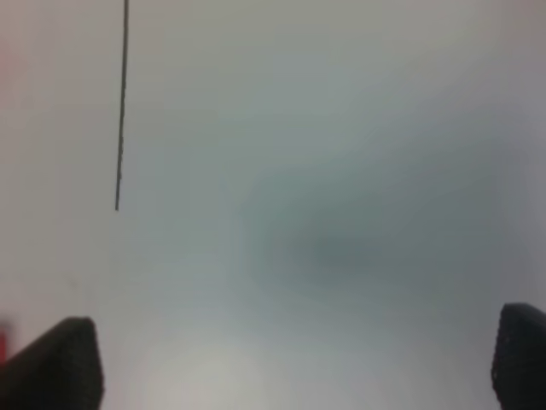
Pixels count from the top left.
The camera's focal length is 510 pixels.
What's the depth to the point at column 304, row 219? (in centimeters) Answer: 31.8 centimeters.
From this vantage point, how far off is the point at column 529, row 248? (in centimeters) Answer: 30.4 centimeters.
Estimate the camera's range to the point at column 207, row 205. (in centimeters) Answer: 32.5 centimeters.
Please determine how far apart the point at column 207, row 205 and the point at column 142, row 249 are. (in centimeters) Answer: 5.0 centimeters.
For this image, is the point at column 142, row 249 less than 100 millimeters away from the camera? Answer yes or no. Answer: No.
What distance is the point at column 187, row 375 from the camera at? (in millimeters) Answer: 311 millimeters.
